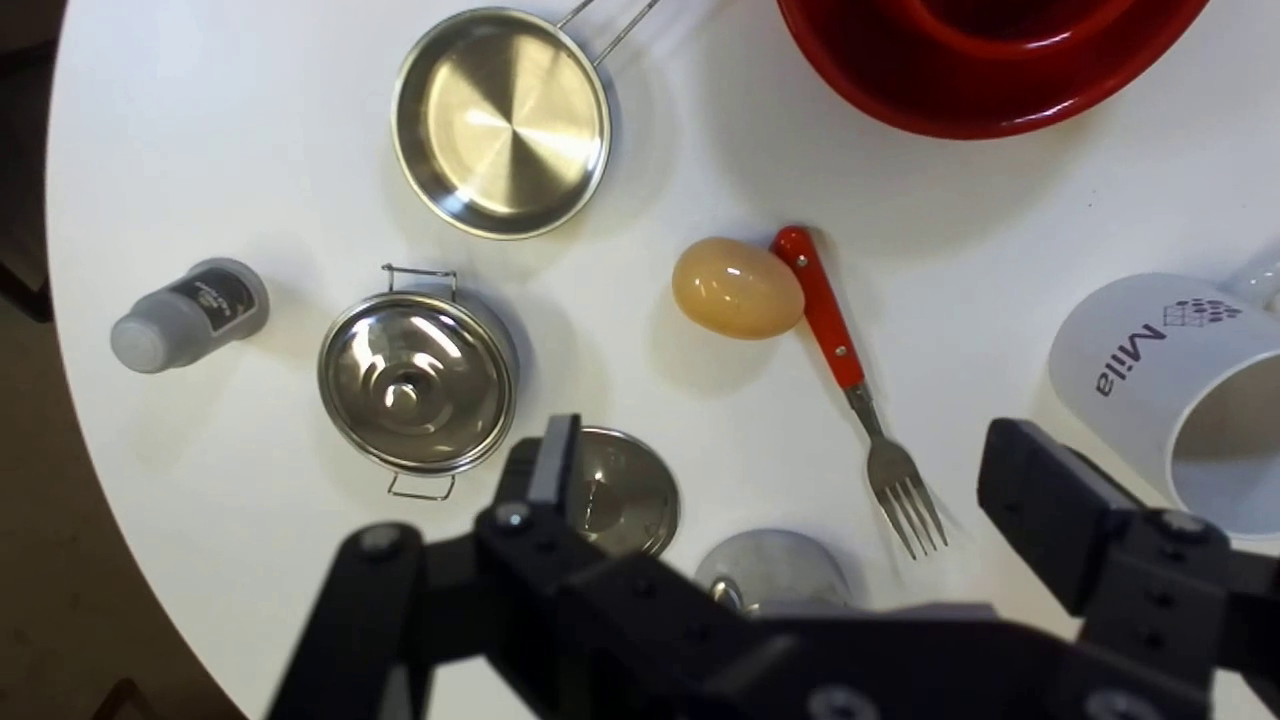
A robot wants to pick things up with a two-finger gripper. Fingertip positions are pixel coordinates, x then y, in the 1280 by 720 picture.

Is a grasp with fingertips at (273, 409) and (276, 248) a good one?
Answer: No

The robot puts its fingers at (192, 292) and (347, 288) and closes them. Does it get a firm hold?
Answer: No

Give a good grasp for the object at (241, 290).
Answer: [[160, 262], [229, 368]]

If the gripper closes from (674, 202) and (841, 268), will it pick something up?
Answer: No

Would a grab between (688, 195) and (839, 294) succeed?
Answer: No

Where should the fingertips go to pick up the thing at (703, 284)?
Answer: [[712, 337], [765, 221]]

